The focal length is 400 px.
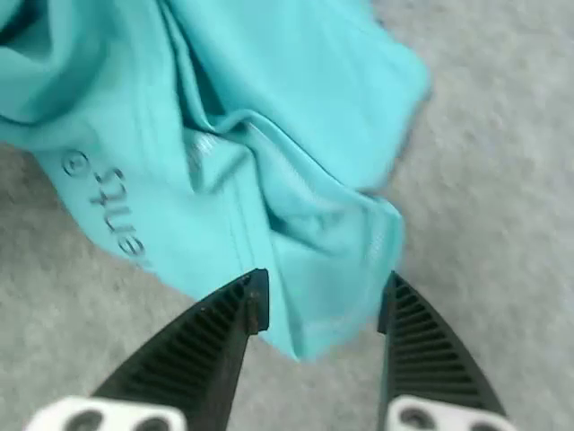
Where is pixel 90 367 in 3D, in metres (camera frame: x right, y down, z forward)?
(-0.109, 0.081, 0.216)

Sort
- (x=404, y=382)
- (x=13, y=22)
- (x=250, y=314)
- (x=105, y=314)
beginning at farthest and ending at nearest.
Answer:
(x=105, y=314) > (x=13, y=22) > (x=250, y=314) > (x=404, y=382)

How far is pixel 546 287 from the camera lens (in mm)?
255

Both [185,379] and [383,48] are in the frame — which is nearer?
[185,379]

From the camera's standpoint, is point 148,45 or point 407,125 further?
point 407,125

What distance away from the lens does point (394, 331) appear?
0.328ft

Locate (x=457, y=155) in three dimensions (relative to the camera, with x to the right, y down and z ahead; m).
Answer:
(0.094, -0.035, 0.235)

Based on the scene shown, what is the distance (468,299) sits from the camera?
9.75 inches

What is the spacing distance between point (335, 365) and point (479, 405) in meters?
0.171

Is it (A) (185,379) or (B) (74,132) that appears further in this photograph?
(B) (74,132)

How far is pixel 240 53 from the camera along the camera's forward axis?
19.0cm

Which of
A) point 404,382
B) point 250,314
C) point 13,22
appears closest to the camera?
point 404,382

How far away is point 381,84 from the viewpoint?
20.9cm

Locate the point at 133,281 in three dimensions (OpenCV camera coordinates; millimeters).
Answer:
(-86, 35, 214)

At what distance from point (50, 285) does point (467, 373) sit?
20.3 cm

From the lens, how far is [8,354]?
208 mm

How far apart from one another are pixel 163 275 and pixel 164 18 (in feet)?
0.405

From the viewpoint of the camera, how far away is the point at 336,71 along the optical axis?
0.667ft

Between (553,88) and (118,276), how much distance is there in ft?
0.882

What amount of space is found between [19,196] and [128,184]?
5.7cm

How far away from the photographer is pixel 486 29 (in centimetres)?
22.9

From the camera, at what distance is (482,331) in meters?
0.252
